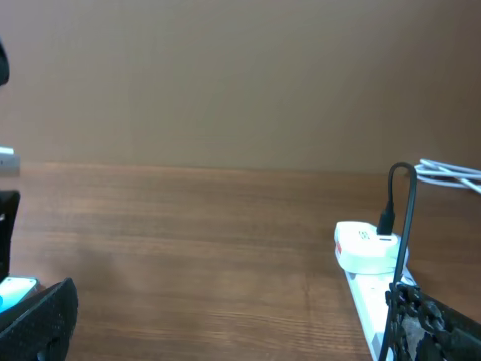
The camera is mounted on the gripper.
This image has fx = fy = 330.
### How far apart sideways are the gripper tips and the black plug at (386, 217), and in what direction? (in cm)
Right 16.0 cm.

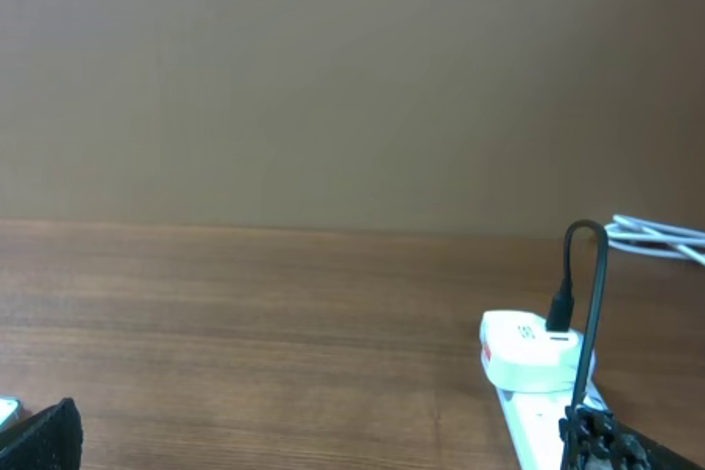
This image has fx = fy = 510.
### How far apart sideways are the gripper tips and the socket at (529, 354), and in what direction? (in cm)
Right 13.6 cm.

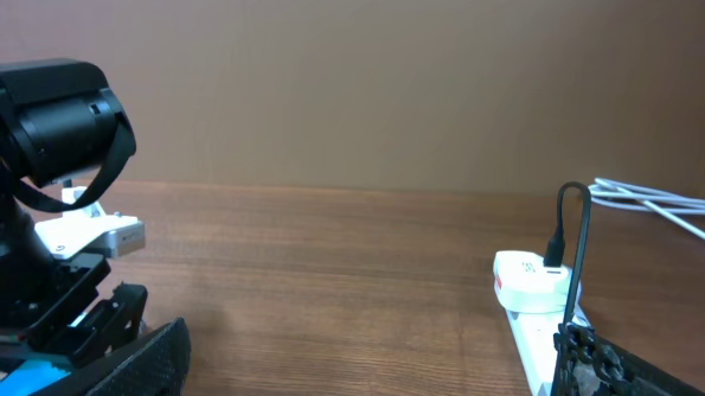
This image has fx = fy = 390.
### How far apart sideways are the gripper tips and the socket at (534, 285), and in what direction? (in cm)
Right 13.9 cm.

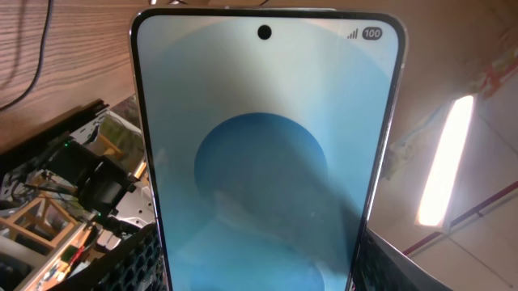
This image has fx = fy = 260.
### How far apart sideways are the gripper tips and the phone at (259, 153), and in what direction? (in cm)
Right 0.1 cm.

